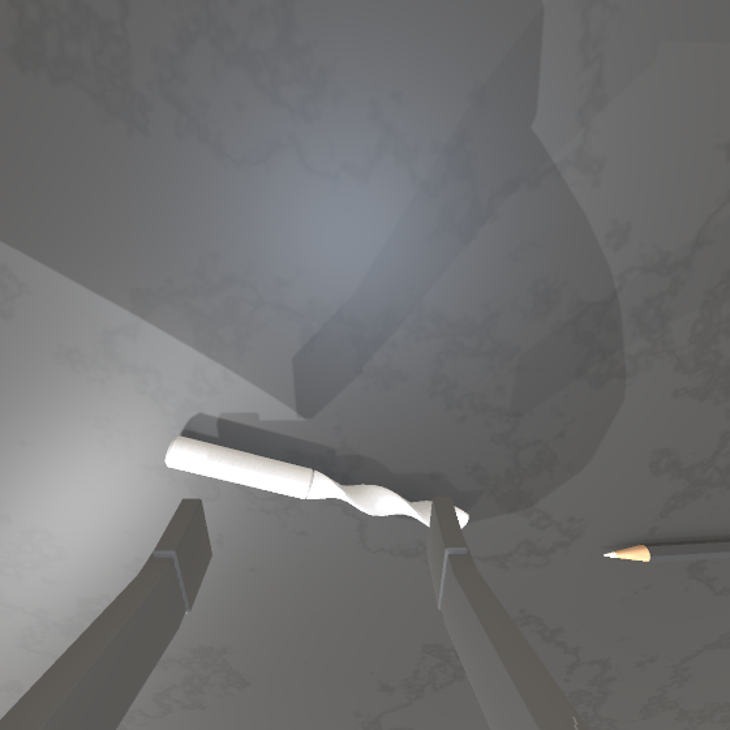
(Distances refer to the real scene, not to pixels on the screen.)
The vector from pixel [598, 416] to pixel [604, 485] has a length of 33 mm.
The z-distance from the camera to pixel [183, 56] is 94 mm.
Going straight from pixel [183, 56] to pixel [44, 421] covers 120 mm.
In this image, the depth of pixel [598, 416] is roughly 140 mm.
In this photo, of pixel [26, 9] and pixel [292, 567], the more distant one is pixel [292, 567].
